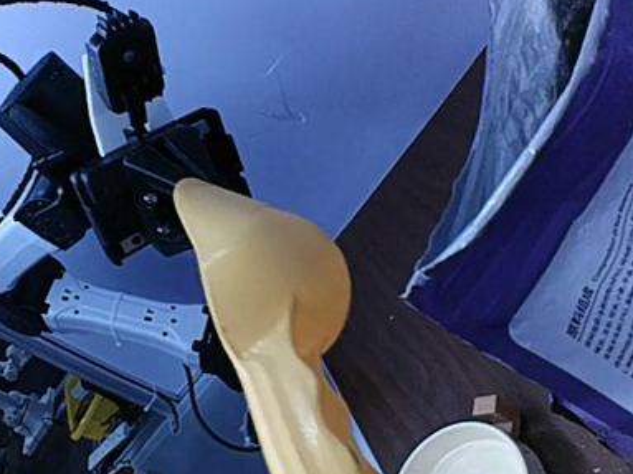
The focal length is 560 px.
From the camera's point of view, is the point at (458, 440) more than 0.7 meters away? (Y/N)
N.
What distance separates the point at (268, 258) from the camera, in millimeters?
It's roughly 186 millimeters from the lens.
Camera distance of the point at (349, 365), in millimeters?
It's roughly 643 millimeters from the lens.
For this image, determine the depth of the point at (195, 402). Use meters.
It's about 0.808 meters away.
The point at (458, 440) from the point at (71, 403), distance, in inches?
Roughly 38.3 inches.
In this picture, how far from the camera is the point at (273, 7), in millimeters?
705 millimeters or so.
